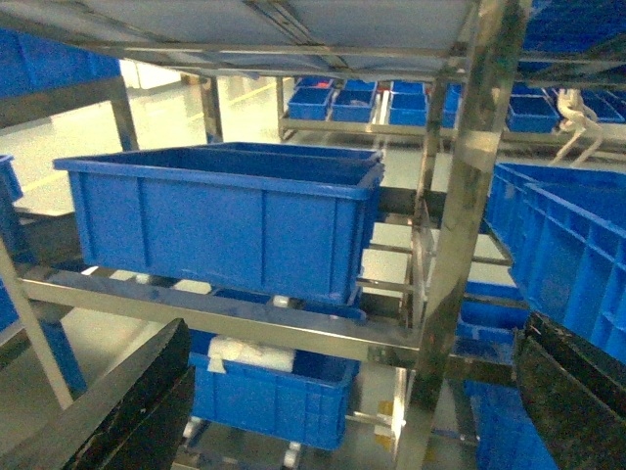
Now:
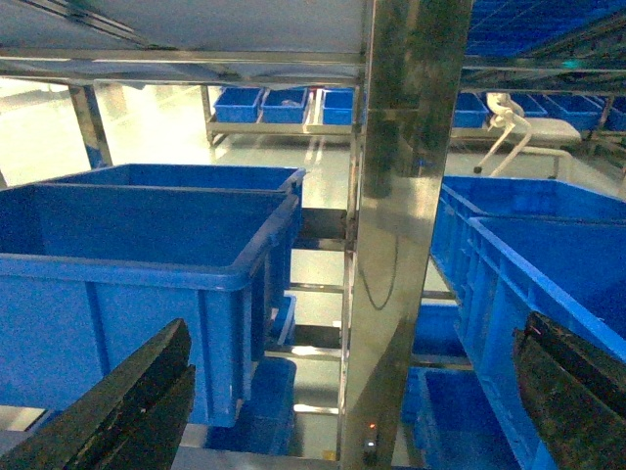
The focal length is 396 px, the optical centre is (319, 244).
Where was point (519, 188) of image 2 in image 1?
[580, 177]
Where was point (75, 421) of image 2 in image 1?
on the gripper
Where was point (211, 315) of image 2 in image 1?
[340, 219]
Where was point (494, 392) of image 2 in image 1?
[536, 306]
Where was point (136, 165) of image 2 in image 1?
[242, 143]
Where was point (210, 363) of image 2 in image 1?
[334, 254]
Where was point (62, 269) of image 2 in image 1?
[249, 181]
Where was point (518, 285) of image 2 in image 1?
[560, 219]
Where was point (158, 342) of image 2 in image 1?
on the gripper
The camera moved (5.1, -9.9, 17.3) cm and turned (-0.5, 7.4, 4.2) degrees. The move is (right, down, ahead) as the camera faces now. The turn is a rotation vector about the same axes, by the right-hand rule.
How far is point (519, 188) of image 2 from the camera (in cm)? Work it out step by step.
Match in image 1: (580, 177)
Lens distortion: small
Corrected for the turn = (580, 177) rotated by (0.5, -7.4, -4.2) degrees = (507, 162)
Disparity in y = 162 - 188 = -26 px
Pixels from centre = 162 - 244 = -82 px
Depth = (focal length * move down - pixels from centre * move ahead) / disparity = (396 * (-9.9) - (-82) * 17.3) / (-26) = (-3920.4 - (-1418.6)) / (-26) = -2501.8 / (-26) = 96.2 cm
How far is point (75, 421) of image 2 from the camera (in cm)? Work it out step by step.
Match in image 1: it moves with the camera, so can't triangulate
Estimated depth ~ 6.8 cm
